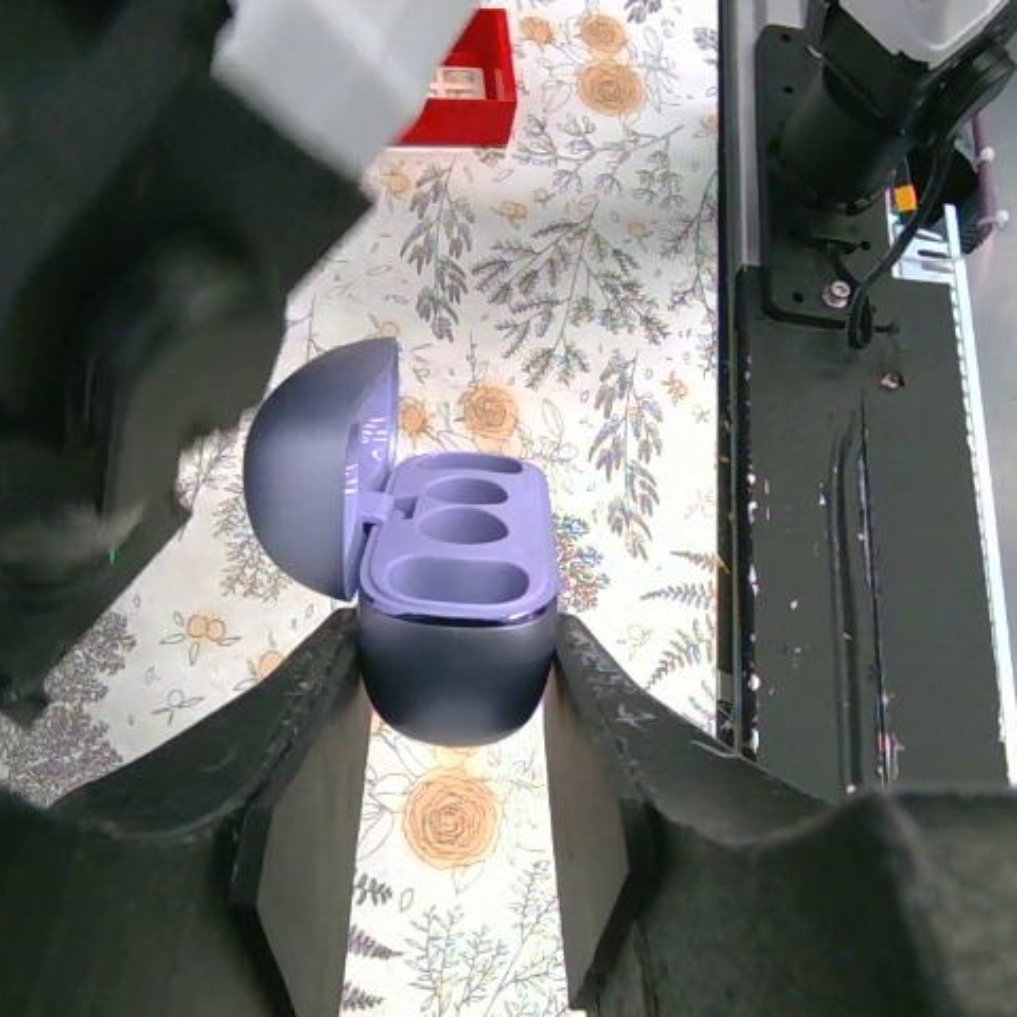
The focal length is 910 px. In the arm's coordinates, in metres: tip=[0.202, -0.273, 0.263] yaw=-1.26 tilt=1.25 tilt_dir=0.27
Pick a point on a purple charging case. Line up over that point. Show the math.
Purple charging case: pixel (416, 534)
Where the gripper would land: (455, 632)
Offset right in the image ≈ -0.008 m
Offset up in the image ≈ 0.007 m
Image right, in the arm's axes = (cos(yaw), sin(yaw)) = (cos(-1.26), sin(-1.26)) = (0.306, -0.952)
Image up, in the arm's axes = (-sin(yaw), cos(yaw)) = (0.952, 0.306)
Move = offset right · image right + offset up · image up = -0.008 · (0.306, -0.952) + 0.007 · (0.952, 0.306) = (0.004, 0.010) m
Target = tip + move = (0.202, -0.273) + (0.004, 0.010) = (0.206, -0.263) m
Length of the move = √(0.004² + 0.010²) = 0.011 m
Lined up already (within 0.02 m)? 0.011 < 0.02, so yes
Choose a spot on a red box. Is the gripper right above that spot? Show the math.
Red box: pixel (460, 121)
Where the gripper would land: (455, 632)
Offset right in the image ≈ 0.022 m
Offset up in the image ≈ 0.332 m
Image right, in the arm's axes = (cos(yaw), sin(yaw)) = (cos(-1.26), sin(-1.26)) = (0.306, -0.952)
Image up, in the arm's axes = (-sin(yaw), cos(yaw)) = (0.952, 0.306)
Move = offset right · image right + offset up · image up = 0.022 · (0.306, -0.952) + 0.332 · (0.952, 0.306) = (0.323, 0.081) m
Target = tip + move = (0.202, -0.273) + (0.323, 0.081) = (0.525, -0.192) m
Length of the move = √(0.323² + 0.081²) = 0.333 m
Lined up (within 0.02 m)? 0.333 ≥ 0.02, so no
